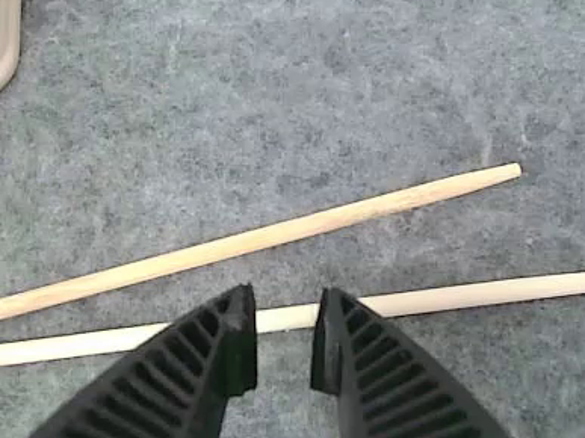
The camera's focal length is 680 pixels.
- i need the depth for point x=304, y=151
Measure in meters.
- It's about 0.193 meters away.
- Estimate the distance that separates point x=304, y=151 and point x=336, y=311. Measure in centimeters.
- It comes to 7.8 centimeters.
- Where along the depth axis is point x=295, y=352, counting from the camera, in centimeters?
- About 17.1 centimeters from the camera.
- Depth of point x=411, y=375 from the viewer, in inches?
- Close to 4.2 inches.
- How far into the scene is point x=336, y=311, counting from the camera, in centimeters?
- Roughly 12.4 centimeters from the viewpoint.
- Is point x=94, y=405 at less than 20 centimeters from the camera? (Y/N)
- Y
